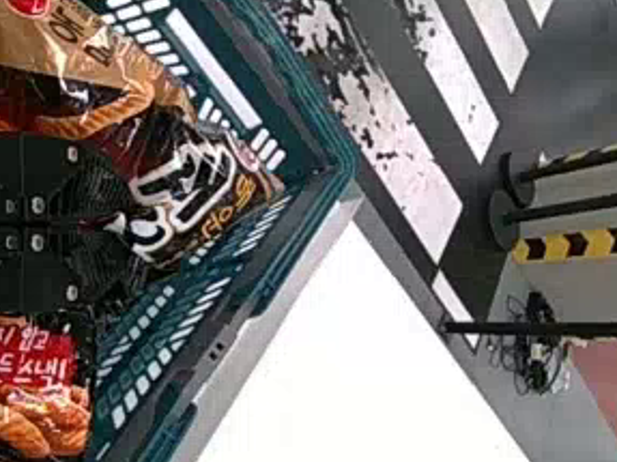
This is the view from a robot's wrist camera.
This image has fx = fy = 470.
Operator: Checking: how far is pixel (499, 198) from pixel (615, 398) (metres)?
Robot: Around 1.95 m.
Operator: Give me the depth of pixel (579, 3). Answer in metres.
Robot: That's 4.23 m.
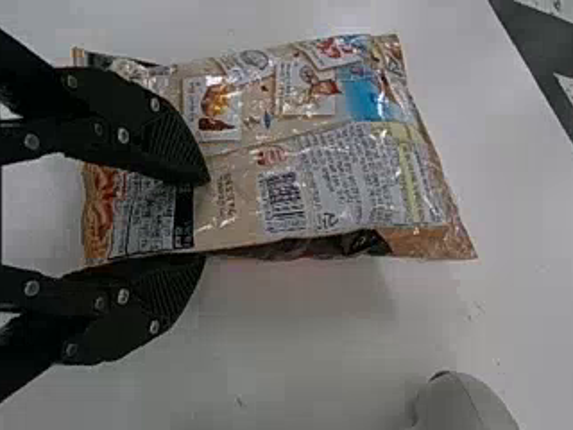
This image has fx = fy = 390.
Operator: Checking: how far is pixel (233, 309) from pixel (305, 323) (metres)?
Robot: Around 0.04 m.
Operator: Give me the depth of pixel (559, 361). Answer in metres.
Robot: That's 0.25 m.
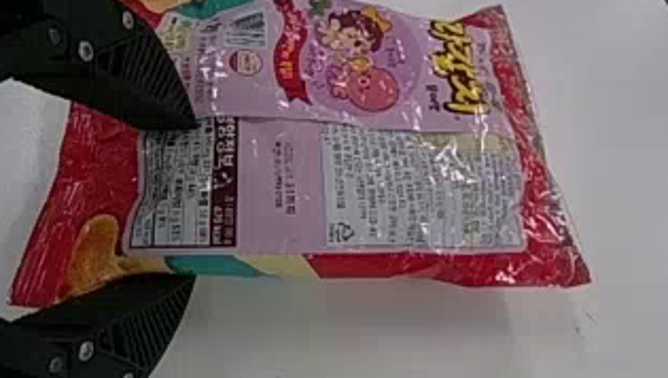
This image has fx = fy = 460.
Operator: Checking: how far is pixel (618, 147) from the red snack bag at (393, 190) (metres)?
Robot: Around 0.22 m.
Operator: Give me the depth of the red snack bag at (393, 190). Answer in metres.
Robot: That's 0.20 m.
